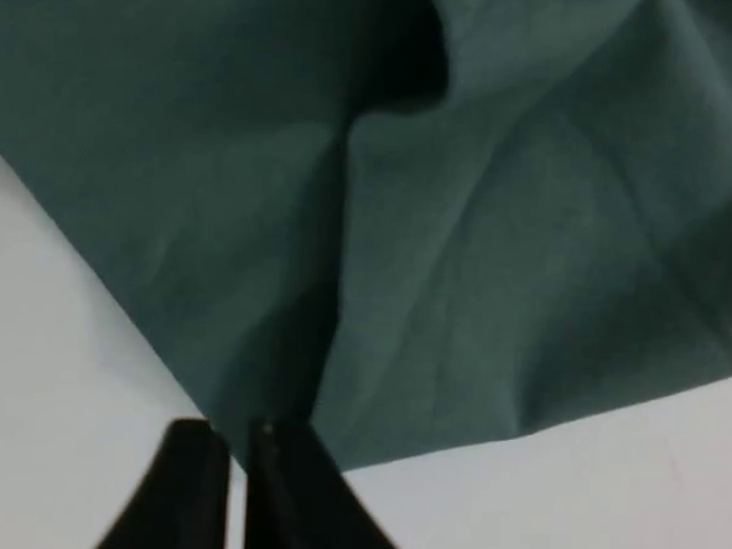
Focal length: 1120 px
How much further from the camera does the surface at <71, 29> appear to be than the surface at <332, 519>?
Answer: roughly 3.4 inches
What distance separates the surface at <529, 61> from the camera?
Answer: roughly 8.3 inches
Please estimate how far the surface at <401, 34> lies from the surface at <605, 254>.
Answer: roughly 2.6 inches
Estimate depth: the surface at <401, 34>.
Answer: roughly 8.1 inches
